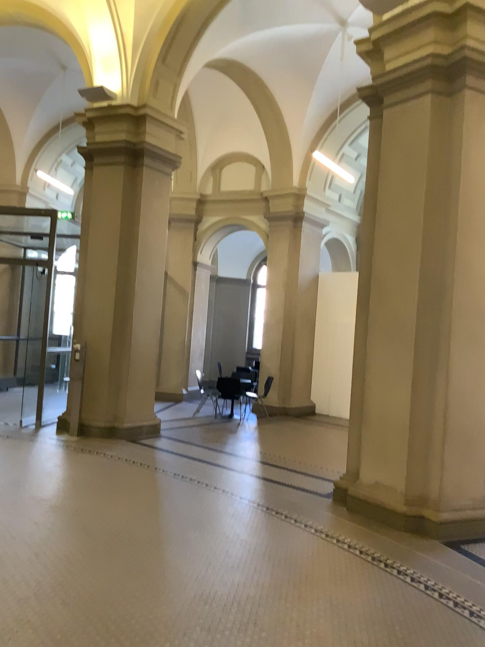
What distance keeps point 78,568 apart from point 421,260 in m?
3.74

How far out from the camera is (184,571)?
356cm

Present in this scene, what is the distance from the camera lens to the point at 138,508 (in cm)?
468

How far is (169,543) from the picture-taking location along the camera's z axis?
400 cm

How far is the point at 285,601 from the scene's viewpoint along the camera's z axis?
3.27 m

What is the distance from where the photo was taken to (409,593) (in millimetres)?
3502

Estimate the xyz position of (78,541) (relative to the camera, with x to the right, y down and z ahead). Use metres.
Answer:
(-1.19, 1.63, 3.92)

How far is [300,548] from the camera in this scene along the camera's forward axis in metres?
4.11

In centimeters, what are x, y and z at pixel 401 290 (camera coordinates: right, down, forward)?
(149, -24, 500)

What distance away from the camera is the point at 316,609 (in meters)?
3.21

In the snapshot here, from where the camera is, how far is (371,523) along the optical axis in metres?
4.78

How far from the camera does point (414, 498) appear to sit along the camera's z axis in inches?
190

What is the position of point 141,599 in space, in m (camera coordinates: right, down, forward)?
(-0.59, 1.65, 3.15)

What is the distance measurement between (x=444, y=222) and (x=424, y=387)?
1.48m
